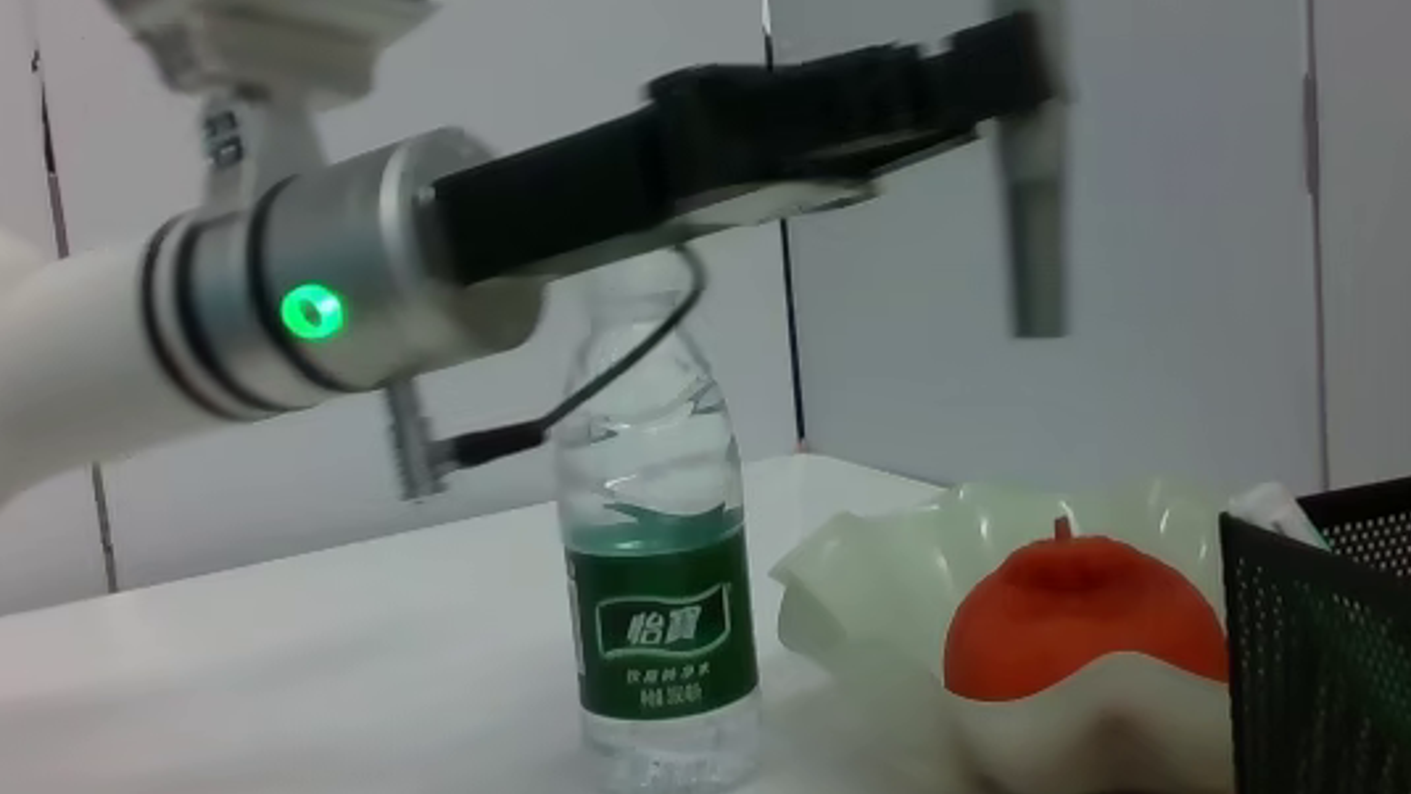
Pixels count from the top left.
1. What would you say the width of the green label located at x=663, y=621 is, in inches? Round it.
2 in
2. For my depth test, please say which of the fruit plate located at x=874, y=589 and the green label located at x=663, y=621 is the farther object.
The fruit plate
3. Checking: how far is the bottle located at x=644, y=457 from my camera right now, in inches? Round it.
20 in
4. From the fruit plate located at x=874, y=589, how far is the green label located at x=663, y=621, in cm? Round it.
12 cm
